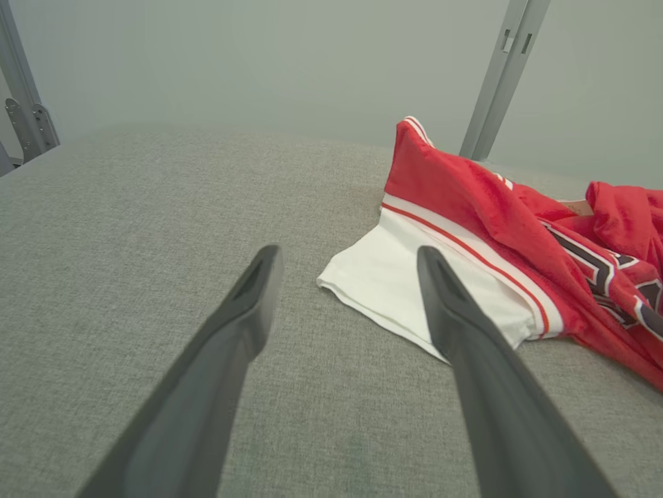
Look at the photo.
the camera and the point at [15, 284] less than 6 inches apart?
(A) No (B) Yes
A
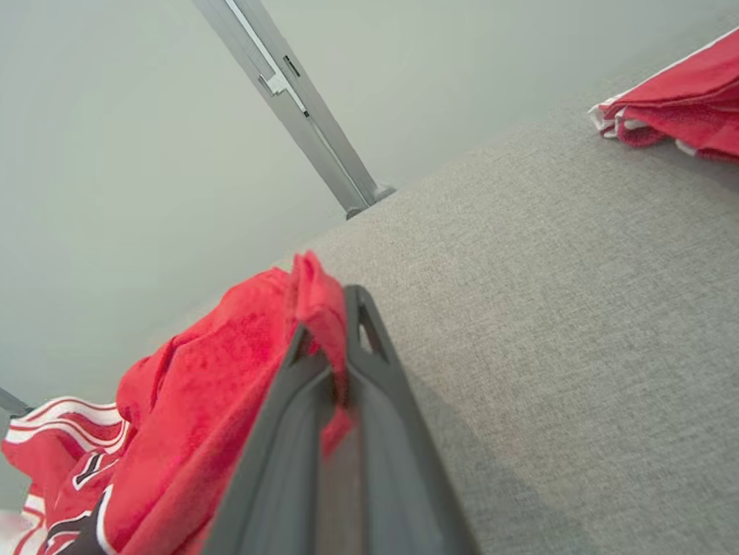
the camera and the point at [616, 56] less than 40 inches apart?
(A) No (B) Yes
B
